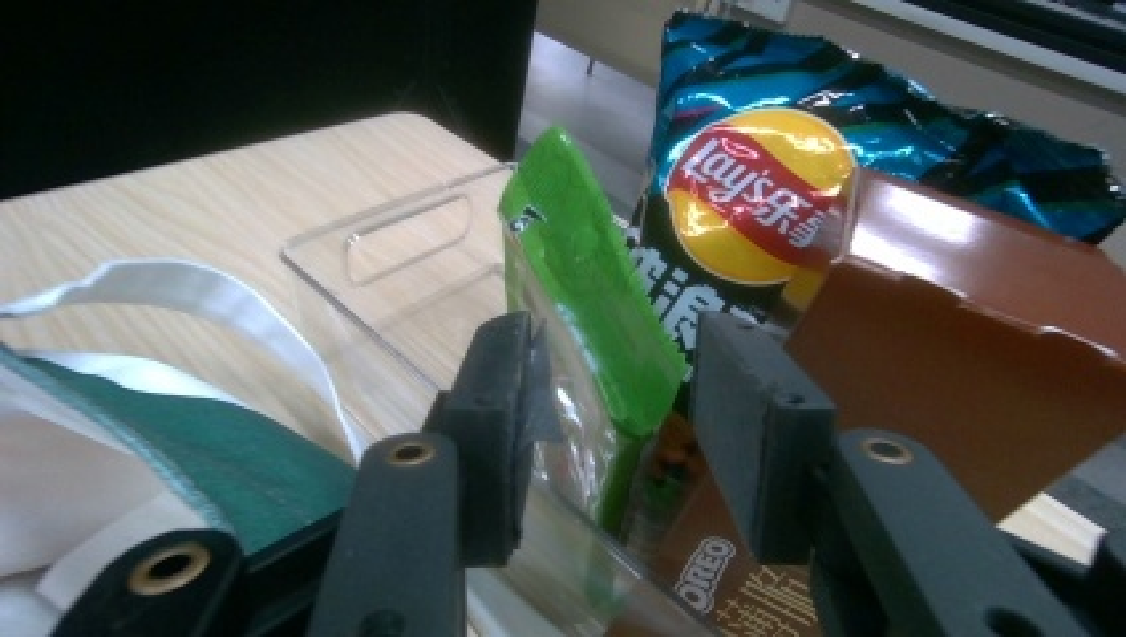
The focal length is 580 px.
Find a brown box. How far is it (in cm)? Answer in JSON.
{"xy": [954, 338], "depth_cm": 9.5}
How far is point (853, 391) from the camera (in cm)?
10.9
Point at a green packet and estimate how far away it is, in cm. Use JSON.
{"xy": [572, 282], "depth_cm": 16.6}
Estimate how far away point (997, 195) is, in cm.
14.1
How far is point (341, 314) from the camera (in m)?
0.231
